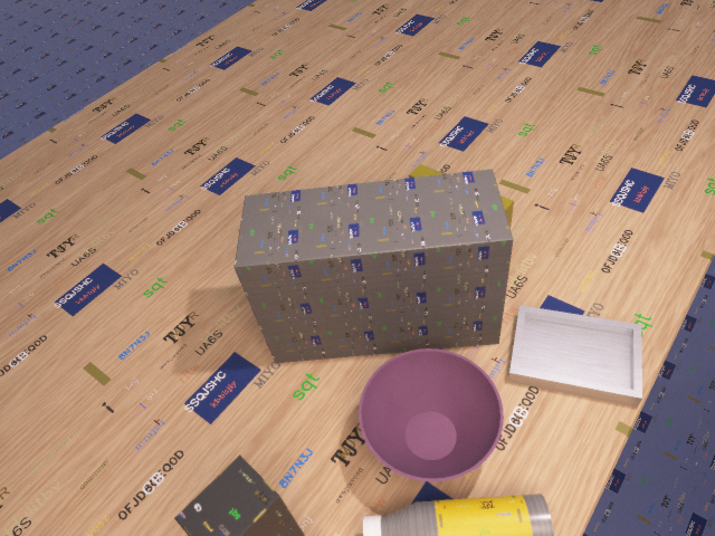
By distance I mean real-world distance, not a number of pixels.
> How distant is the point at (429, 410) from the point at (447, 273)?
13.3 cm.
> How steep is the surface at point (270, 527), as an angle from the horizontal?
90 degrees.
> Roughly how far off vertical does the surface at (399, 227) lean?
90 degrees.
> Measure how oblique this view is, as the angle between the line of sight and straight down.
41 degrees.
